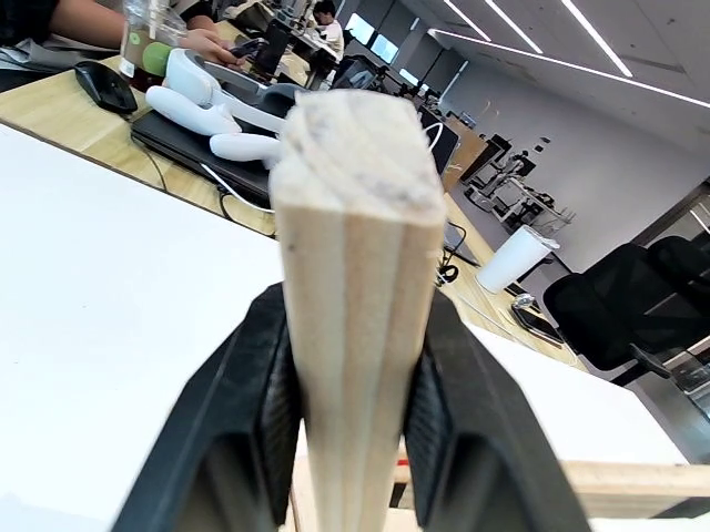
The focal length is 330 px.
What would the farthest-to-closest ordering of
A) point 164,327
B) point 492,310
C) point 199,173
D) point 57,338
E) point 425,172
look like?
point 492,310, point 199,173, point 164,327, point 57,338, point 425,172

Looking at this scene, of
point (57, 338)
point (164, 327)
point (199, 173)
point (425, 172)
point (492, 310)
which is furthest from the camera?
point (492, 310)

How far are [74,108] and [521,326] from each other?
0.930 m

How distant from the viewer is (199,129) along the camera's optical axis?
49.2 cm

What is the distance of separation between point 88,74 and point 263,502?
0.624 m

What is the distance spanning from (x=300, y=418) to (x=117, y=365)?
0.749ft

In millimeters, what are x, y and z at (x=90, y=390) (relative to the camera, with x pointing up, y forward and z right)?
(-76, 220, -171)

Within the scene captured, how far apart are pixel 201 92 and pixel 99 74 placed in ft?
0.460

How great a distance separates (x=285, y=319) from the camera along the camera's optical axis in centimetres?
7.1

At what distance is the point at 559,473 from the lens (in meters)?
0.047

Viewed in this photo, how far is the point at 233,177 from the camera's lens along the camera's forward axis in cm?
49.3

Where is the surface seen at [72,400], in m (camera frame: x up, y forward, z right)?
(-0.080, 0.211, -0.176)

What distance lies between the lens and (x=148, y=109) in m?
0.534

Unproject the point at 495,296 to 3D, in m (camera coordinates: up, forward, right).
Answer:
(-0.057, 0.875, 0.372)

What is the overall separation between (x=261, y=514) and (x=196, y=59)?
0.681 meters

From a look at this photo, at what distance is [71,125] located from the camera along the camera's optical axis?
1.339 feet

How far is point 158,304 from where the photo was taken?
0.963ft

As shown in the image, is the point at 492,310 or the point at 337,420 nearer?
the point at 337,420

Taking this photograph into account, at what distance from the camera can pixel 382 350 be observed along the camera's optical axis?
62 mm

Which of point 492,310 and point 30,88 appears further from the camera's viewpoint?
point 492,310

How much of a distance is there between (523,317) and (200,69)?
32.96 inches

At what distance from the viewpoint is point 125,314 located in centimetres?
27.1

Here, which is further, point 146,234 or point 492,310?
point 492,310
